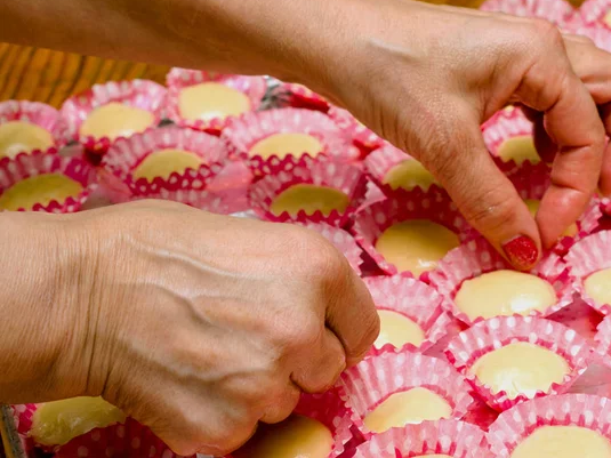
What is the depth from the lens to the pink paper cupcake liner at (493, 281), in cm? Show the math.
Opposite edges: (431, 285), (566, 268)
Real span across the view ~ 6.2 cm
Span in pixels = sqrt((566 - 431)**2 + (285 - 268)**2) = 136 px
Focal length ~ 2770 px
Depth = focal length * real span / span in pixels = 2770 * 6.2 / 136 = 126.3 cm
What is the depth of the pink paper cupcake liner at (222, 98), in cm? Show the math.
Opposite edges: (166, 85), (264, 94)
Real span across the view ~ 4.9 cm
Span in pixels = sqrt((264 - 166)**2 + (94 - 85)**2) = 98 px
Depth = focal length * real span / span in pixels = 2770 * 4.9 / 98 = 138.5 cm
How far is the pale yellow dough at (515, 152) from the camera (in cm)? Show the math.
Opposite edges: (496, 154), (538, 154)
Real span across the view ~ 2.0 cm
Span in pixels = 538 - 496 = 42 px
Depth = focal length * real span / span in pixels = 2770 * 2.0 / 42 = 131.9 cm
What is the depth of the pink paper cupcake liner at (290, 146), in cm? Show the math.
Opposite edges: (229, 148), (340, 129)
Real span across the view ~ 5.5 cm
Span in pixels = sqrt((340 - 229)**2 + (148 - 129)**2) = 113 px
Depth = focal length * real span / span in pixels = 2770 * 5.5 / 113 = 134.8 cm
